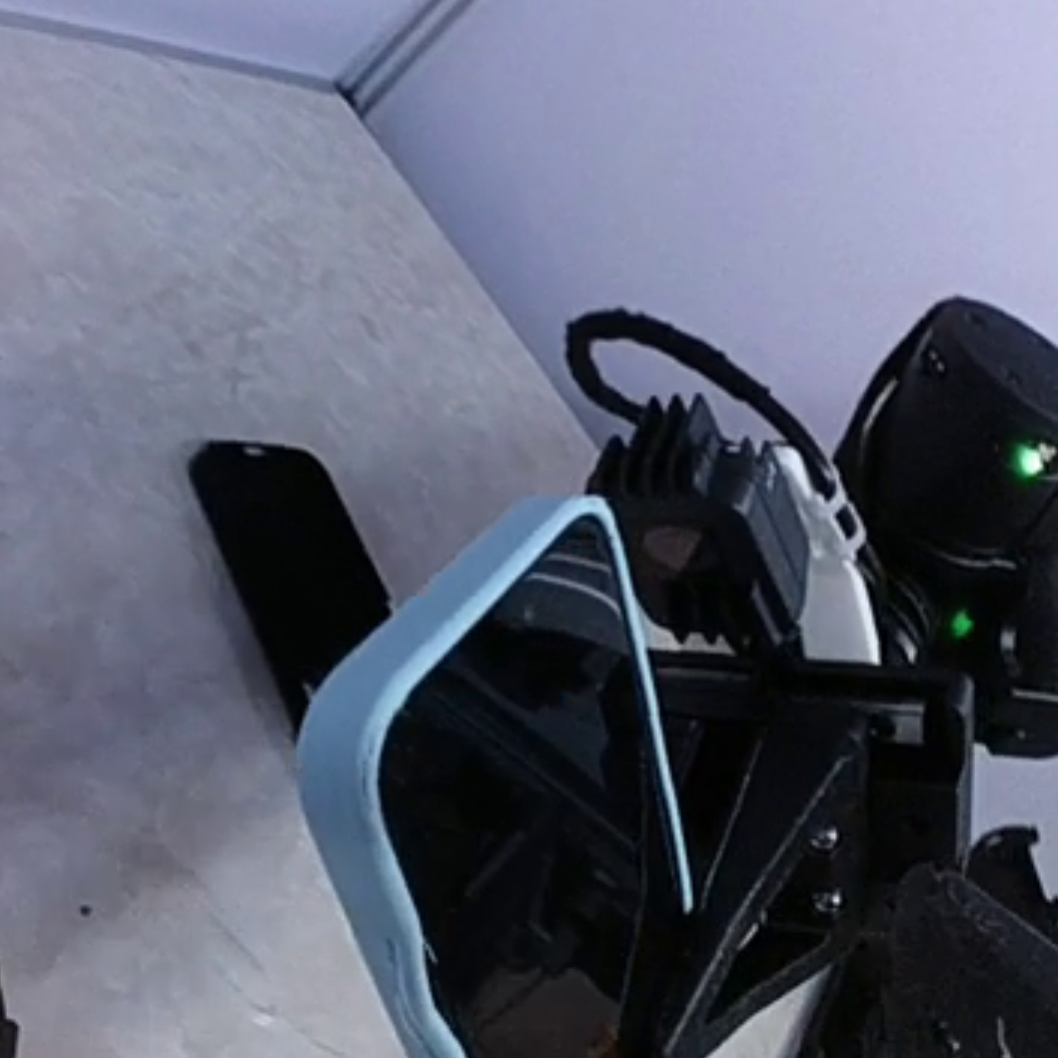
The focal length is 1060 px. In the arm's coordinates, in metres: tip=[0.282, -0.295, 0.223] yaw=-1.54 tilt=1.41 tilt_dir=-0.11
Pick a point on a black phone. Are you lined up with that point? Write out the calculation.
Black phone: at (292, 549)
Spot straight below the gripper: left of the picture
Error right in the picture ≈ 0.099 m
Error up in the picture ≈ 0.277 m
Picture right, in the arm's axes = (cos(yaw), sin(yaw)) = (cos(-1.54), sin(-1.54)) = (0.031, -1.000)
Picture up, in the arm's axes = (-sin(yaw), cos(yaw)) = (1.000, 0.031)
Move = error right · picture right + error up · picture up = 0.099 · (0.031, -1.000) + 0.277 · (1.000, 0.031) = (0.280, -0.090) m
New position = tip + move = (0.282, -0.295) + (0.280, -0.090) = (0.562, -0.385) m
Distance to move = √(0.280² + (-0.090)²) = 0.294 m
Lined up (within 0.02 m)? 0.294 ≥ 0.02, so no
